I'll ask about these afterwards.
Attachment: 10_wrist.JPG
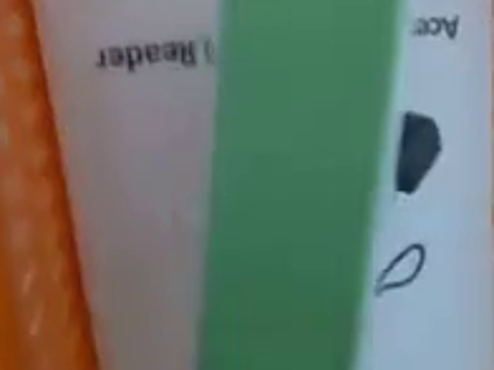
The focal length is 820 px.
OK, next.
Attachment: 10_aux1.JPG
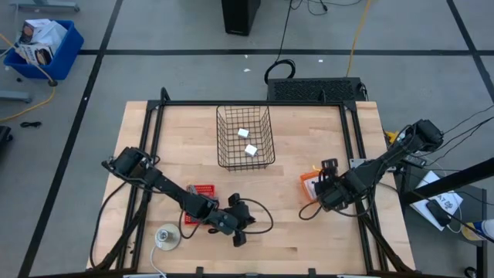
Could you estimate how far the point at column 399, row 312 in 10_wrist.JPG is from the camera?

5.9 inches.

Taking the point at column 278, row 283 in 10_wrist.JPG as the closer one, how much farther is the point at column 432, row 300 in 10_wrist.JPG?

3.3 inches.

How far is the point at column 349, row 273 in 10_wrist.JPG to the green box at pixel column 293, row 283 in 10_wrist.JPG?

0.2 inches.

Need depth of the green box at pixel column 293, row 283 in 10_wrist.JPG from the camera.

2.6 inches.

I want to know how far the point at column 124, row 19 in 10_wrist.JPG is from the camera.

5.3 inches.

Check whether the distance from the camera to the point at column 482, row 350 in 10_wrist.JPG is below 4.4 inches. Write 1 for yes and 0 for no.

0

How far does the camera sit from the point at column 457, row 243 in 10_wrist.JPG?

5.9 inches.

